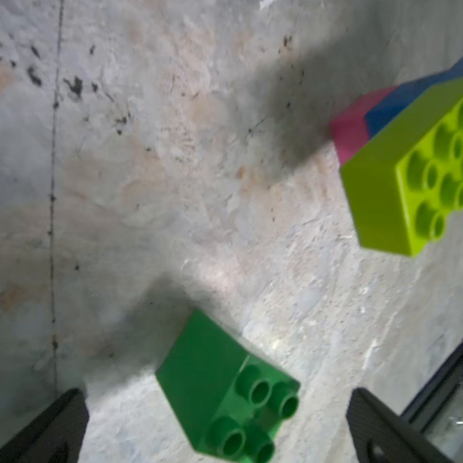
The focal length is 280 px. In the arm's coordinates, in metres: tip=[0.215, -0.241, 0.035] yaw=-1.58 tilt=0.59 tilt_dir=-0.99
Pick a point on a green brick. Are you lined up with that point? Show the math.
Green brick: at (232, 397)
Going straight down, the gripper lands at: (217, 396)
Error right in the picture: about 0.000 m
Error up in the picture: about 0.006 m
Picture right, in the arm's axes = (cos(yaw), sin(yaw)) = (cos(-1.58), sin(-1.58)) = (-0.009, -1.000)
Picture up, in the arm's axes = (-sin(yaw), cos(yaw)) = (1.000, -0.009)
Move = error right * picture right + error up * picture up = 0.000 * (-0.009, -1.000) + 0.006 * (1.000, -0.009) = (0.006, 0.000) m
Goal = tip + move = (0.215, -0.241) + (0.006, 0.000) = (0.221, -0.241) m
Length of the move = sqrt(0.006^2 + 0.000^2) = 0.006 m
Lined up (within 0.02 m)? 0.006 < 0.02, so yes
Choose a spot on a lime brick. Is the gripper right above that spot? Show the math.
Lime brick: at (410, 177)
Going straight down, the gripper lands at: (217, 396)
Error right in the picture: about 0.046 m
Error up in the picture: about 0.069 m
Picture right, in the arm's axes = (cos(yaw), sin(yaw)) = (cos(-1.58), sin(-1.58)) = (-0.009, -1.000)
Picture up, in the arm's axes = (-sin(yaw), cos(yaw)) = (1.000, -0.009)
Move = error right * picture right + error up * picture up = 0.046 * (-0.009, -1.000) + 0.069 * (1.000, -0.009) = (0.069, -0.047) m
Goal = tip + move = (0.215, -0.241) + (0.069, -0.047) = (0.284, -0.288) m
Length of the move = sqrt(0.069^2 + (-0.047)^2) = 0.083 m
Lined up (within 0.02 m)? 0.083 >= 0.02, so no
